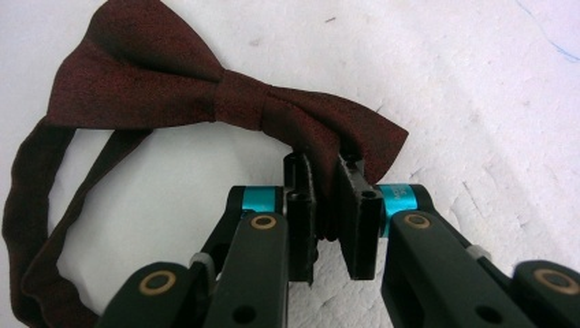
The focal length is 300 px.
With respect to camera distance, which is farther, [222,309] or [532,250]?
[532,250]

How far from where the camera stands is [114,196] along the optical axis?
11.2 centimetres

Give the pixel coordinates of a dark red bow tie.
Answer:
(157, 75)

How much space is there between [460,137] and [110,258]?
0.462ft

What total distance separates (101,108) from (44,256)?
0.062 meters

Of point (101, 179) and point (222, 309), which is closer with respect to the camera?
point (222, 309)

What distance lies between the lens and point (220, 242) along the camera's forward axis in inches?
2.74

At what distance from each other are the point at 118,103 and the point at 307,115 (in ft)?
0.190

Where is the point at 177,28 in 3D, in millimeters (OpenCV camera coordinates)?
(-36, -43, 95)

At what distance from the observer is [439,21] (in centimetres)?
12.4

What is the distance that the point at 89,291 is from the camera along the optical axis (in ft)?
0.352

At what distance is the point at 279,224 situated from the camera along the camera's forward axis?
0.216 ft

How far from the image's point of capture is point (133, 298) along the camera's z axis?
49 millimetres

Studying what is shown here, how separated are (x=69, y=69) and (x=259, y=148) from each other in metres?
0.066

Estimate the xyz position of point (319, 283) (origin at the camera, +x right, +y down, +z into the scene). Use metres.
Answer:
(0.011, 0.044, 0.108)

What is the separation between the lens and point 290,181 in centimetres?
8.9

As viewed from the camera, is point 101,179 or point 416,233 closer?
point 416,233

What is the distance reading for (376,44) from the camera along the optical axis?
12.2cm
